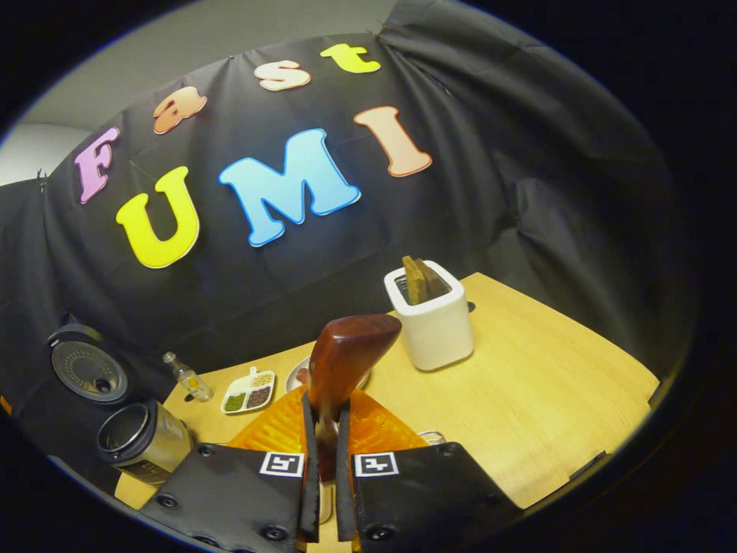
Depth to the wooden spoon at [342, 362], please. (Unit: mm) Roughly is fine. Answer: 86 millimetres
Let me know the depth of the spot at [489, 183]. (Unit: mm) Roughly is fine. Answer: 702 millimetres
Tell me the distance from the viewpoint to the white toaster at [431, 313]. (Unit: mm) Roughly is fine. Answer: 373 millimetres
Please report the distance between the lens and the spot at [261, 454]. (Unit: mm) Roughly is fine. Answer: 56 millimetres
What's the range from the camera to the spot at [242, 161] (mm)? Roughly is fine. Answer: 574 millimetres
how about the spot at [415, 314], is it farther than 300 millimetres from the camera
Reply YES or NO. Answer: YES
distance from the white toaster at [431, 313] to the wooden spoon at [342, 362] (mm)? Roughly is fine. Answer: 309 millimetres
